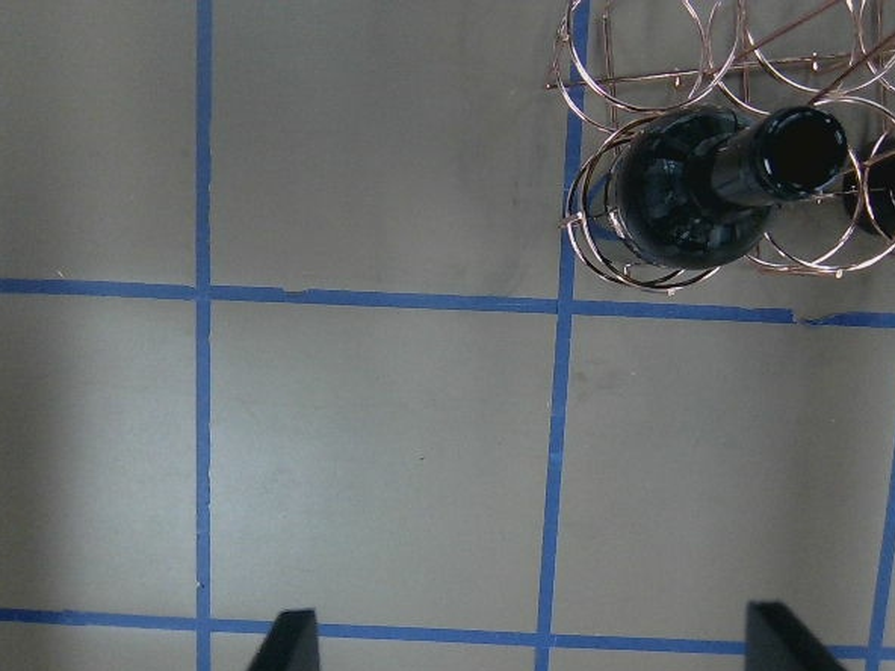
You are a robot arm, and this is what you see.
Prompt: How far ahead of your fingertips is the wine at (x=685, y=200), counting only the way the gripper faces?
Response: 13.7 centimetres

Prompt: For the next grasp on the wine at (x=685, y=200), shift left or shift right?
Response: right

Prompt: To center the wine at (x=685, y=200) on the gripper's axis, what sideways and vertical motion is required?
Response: right: 7.4 centimetres and up: 11.3 centimetres

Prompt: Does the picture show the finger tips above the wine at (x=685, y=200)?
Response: no

